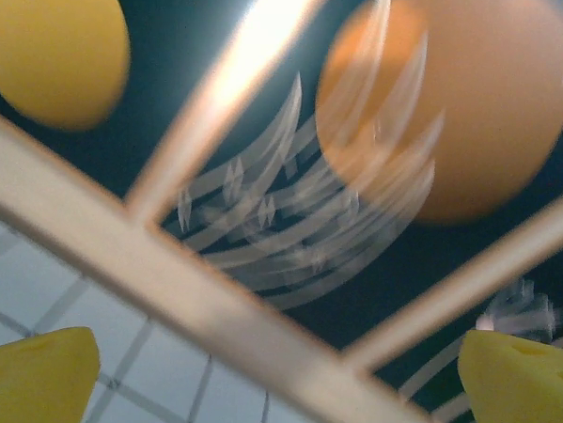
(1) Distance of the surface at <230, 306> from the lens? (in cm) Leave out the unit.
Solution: 49.2
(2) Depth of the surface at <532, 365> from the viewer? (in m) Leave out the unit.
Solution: 0.072
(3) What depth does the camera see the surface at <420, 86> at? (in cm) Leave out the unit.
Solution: 34.2
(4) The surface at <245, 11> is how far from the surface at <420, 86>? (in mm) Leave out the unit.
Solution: 172
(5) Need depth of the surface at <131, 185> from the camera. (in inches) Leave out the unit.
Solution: 16.8
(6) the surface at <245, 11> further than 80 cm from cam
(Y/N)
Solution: N
